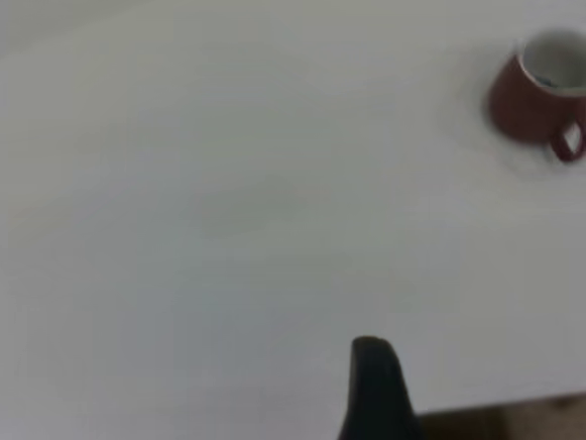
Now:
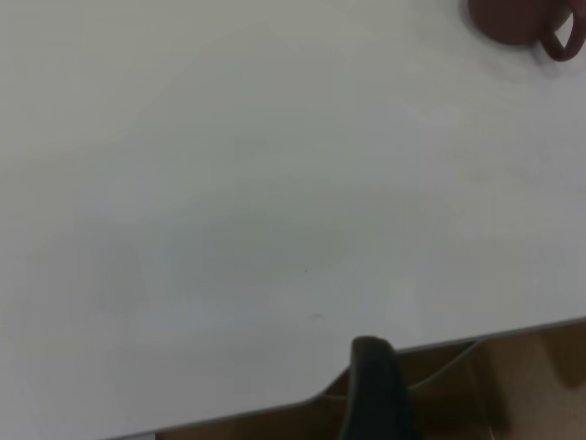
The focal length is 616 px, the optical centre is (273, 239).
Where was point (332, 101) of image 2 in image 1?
[362, 185]
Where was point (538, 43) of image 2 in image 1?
[548, 144]
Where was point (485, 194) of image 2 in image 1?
[493, 279]
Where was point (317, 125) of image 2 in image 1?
[347, 207]
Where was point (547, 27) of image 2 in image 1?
[557, 130]
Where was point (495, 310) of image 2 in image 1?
[496, 386]
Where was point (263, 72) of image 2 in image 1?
[302, 155]
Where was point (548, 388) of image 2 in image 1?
[552, 420]
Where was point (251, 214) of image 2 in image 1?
[286, 285]
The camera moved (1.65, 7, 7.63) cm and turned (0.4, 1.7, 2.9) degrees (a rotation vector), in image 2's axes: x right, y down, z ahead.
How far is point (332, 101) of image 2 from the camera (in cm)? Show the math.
Match in image 1: (362, 185)
Lens distortion: small
With the camera's turn undone = (362, 185) rotated by (-0.4, -1.7, -2.9) degrees = (341, 186)
Parallax in y = 186 - 101 = 85 px
Pixels from centre = 186 - 239 = -53 px
Depth = (focal length × move down - pixels from centre × move ahead) / parallax = (616 × 7 - (-53) × 7.63) / 85 = (4312 - (-404.39)) / 85 = 4716.39 / 85 = 55.5 cm
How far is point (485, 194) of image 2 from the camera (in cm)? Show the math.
Match in image 1: (493, 279)
Lens distortion: small
With the camera's turn undone = (493, 279) rotated by (-0.4, -1.7, -2.9) degrees = (475, 272)
Parallax in y = 272 - 194 = 78 px
Pixels from centre = 272 - 239 = 33 px
Depth = (focal length × move down - pixels from centre × move ahead) / parallax = (616 × 7 - 33 × 7.63) / 78 = (4312 - 251.79) / 78 = 4060.21 / 78 = 52.1 cm
